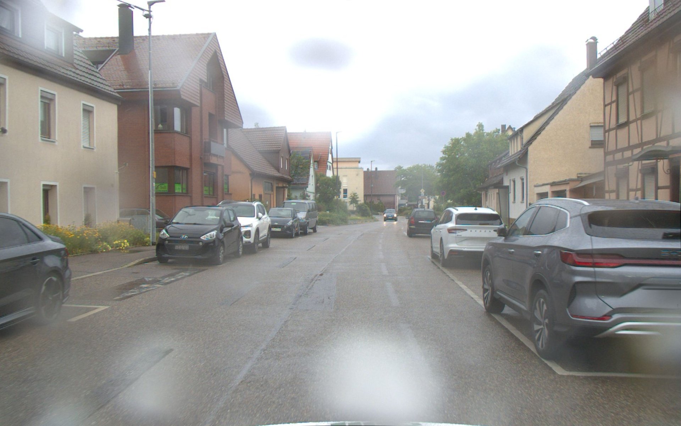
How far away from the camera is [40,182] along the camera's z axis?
17745mm

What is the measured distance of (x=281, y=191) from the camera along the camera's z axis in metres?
51.9

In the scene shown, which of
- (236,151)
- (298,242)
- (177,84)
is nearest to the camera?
(298,242)

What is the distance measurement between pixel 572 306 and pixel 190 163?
2745cm

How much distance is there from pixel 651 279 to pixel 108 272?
11.3 meters

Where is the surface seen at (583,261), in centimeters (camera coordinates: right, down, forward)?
(226, 47, 545)

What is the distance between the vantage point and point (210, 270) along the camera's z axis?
45.9ft

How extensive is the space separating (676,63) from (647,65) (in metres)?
1.44

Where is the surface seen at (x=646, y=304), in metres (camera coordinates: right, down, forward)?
(2.75, 0.83, 5.24)

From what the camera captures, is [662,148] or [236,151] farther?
[236,151]

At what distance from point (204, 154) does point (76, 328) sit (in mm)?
26166

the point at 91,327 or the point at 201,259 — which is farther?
the point at 201,259

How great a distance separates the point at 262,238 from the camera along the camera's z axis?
2017cm

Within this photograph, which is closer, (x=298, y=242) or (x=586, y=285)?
(x=586, y=285)

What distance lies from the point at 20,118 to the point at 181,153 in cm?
1258

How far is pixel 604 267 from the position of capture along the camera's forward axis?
4.97 m

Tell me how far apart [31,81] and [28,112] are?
92 centimetres

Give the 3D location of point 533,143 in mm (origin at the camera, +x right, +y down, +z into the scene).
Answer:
(10147, -3424, 31042)

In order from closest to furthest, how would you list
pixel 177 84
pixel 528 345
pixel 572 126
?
pixel 528 345 → pixel 177 84 → pixel 572 126

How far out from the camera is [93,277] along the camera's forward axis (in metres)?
12.2

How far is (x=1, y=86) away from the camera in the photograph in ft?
53.0

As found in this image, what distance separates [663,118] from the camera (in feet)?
49.6

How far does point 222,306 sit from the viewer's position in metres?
9.10
